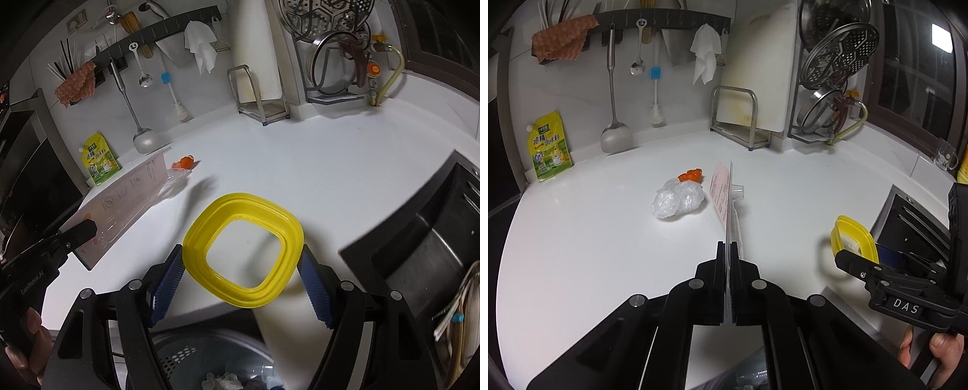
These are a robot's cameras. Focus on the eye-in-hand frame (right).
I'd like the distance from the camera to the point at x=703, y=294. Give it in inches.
approx. 2.9in
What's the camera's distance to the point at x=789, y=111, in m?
approx. 0.476m
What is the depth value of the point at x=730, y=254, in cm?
approx. 10.6cm
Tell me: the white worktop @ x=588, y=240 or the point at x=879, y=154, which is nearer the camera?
the white worktop @ x=588, y=240
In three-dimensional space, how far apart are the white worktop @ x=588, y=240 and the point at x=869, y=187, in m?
approx. 0.646m
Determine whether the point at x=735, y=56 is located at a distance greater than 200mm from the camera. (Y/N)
Y
